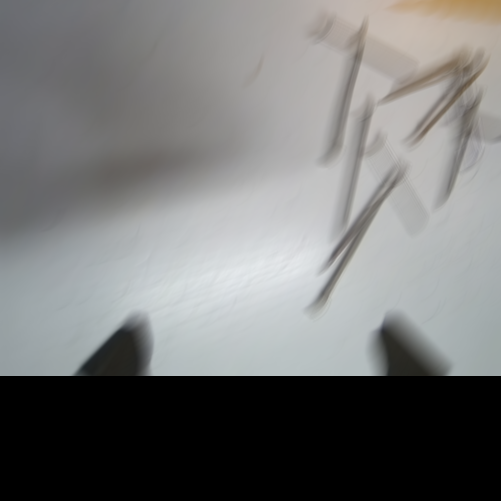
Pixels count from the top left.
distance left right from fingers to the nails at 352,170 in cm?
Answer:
5.5 cm to the right
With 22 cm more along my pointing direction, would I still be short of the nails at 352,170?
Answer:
no
